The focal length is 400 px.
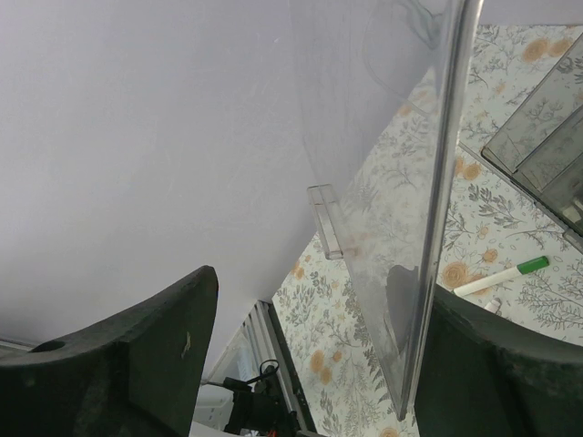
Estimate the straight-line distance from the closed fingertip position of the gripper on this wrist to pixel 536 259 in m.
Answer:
0.392

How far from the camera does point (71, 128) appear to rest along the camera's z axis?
2.370ft

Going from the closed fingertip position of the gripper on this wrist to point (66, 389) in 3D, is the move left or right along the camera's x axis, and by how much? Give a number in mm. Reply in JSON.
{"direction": "left", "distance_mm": 37}

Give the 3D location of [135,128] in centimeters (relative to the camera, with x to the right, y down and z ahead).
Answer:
(-29.3, -16.8, 75.0)

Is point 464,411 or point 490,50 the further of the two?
point 490,50

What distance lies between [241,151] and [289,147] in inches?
3.98

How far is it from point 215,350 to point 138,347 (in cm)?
100.9

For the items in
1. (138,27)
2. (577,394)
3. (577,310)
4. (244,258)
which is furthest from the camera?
(244,258)

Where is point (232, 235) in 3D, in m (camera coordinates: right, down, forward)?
(-0.132, 0.038, 0.897)

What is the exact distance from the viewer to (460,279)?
1.684 feet

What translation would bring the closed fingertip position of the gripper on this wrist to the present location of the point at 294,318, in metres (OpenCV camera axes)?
(0.002, 0.188, 0.672)

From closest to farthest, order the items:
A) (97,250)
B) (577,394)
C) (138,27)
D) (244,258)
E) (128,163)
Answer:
(577,394) → (138,27) → (128,163) → (97,250) → (244,258)

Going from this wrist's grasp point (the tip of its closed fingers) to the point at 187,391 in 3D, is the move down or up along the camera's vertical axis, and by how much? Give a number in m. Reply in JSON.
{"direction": "down", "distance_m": 0.028}

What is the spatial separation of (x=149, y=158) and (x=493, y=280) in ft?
2.094

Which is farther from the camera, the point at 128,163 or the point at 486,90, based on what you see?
the point at 128,163

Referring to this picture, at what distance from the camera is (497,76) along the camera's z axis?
60.9cm

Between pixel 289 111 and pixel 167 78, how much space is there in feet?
0.788

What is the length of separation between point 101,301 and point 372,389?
24.75 inches

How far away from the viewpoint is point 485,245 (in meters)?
0.503

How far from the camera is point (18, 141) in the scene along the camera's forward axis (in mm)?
709

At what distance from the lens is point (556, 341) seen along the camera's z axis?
0.246 feet

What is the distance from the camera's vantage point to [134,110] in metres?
0.737

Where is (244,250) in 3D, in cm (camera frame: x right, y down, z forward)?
(-10.9, 7.6, 92.3)

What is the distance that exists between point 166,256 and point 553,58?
2.589 ft

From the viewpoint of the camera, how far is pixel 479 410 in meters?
0.071

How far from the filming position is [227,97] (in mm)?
769

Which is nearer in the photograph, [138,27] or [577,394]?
[577,394]
